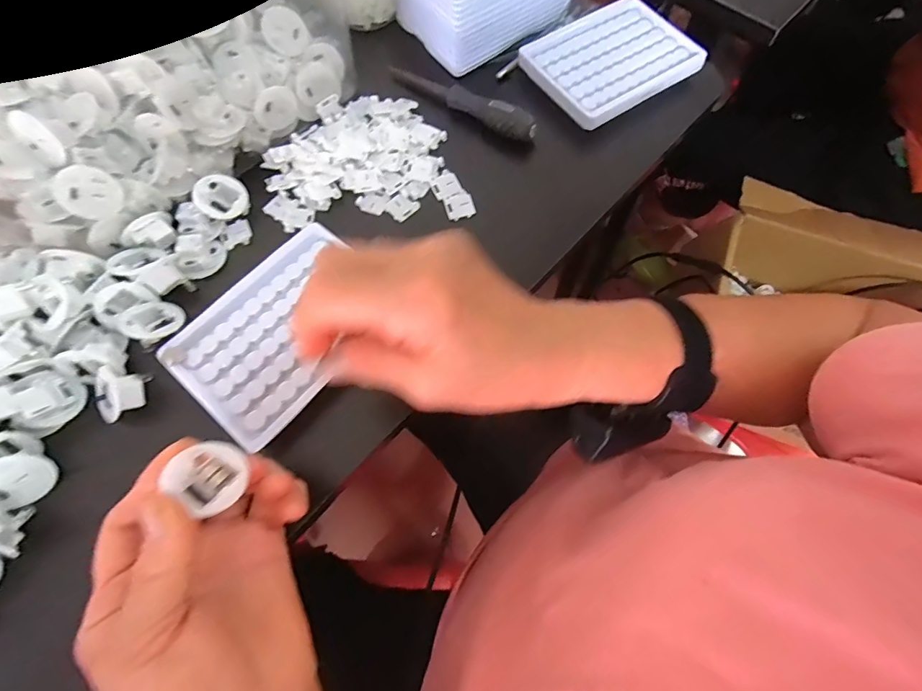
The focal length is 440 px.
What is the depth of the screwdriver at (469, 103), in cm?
35.9
